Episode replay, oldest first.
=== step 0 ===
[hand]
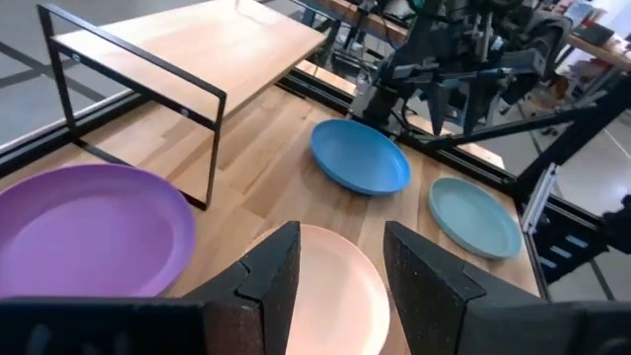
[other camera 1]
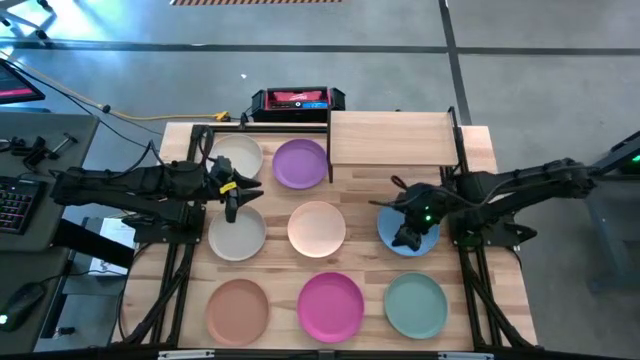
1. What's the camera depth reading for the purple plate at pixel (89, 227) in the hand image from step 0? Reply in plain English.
It's roughly 348 millimetres from the lens.
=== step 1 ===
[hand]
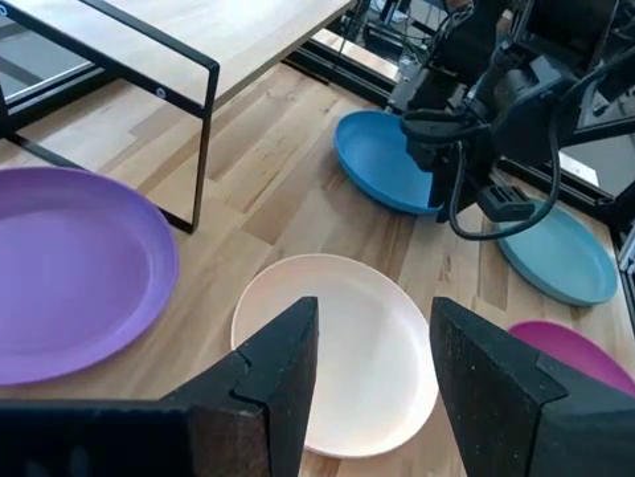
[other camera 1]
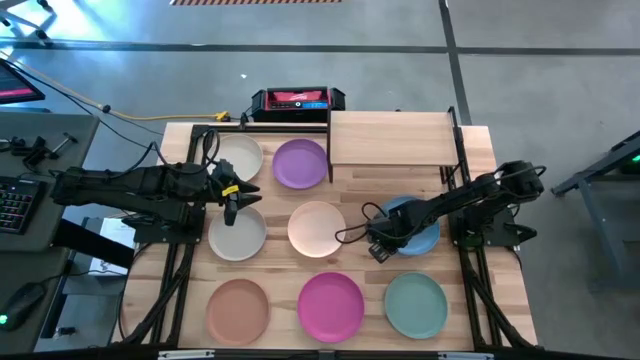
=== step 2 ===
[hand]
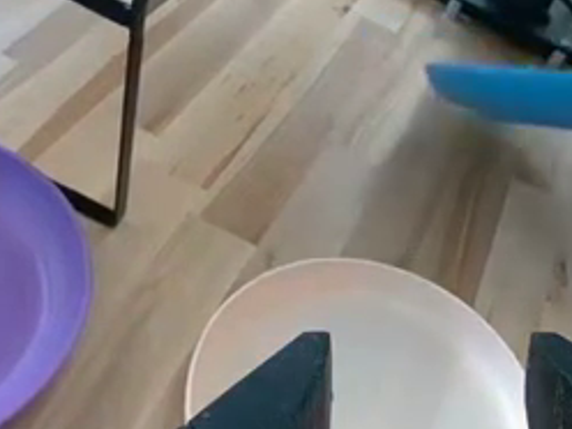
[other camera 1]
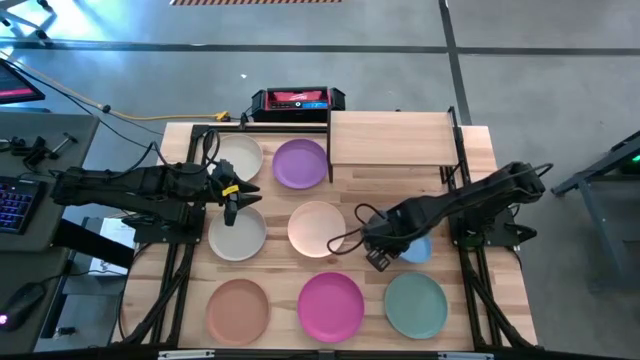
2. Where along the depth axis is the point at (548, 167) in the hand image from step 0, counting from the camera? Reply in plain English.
It's 671 millimetres away.
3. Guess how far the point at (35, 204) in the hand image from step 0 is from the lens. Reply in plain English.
I'd say 336 millimetres.
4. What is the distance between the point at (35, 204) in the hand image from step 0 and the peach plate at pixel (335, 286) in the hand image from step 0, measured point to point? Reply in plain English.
It comes to 347 millimetres.
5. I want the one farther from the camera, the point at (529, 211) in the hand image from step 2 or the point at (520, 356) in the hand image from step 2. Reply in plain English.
The point at (529, 211) in the hand image from step 2 is the more distant one.
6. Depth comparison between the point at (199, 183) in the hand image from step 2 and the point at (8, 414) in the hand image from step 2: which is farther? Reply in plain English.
I think the point at (199, 183) in the hand image from step 2.
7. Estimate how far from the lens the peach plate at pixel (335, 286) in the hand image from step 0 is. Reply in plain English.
About 403 millimetres.
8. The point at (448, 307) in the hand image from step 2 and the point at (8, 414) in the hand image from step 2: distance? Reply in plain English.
It's about 235 millimetres.
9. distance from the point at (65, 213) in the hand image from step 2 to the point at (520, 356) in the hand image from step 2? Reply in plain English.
Best guess: 268 millimetres.
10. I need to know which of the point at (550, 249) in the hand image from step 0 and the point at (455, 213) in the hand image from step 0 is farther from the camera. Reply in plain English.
The point at (550, 249) in the hand image from step 0 is further.
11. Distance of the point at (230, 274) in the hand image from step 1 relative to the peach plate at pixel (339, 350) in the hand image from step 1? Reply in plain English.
It comes to 121 millimetres.
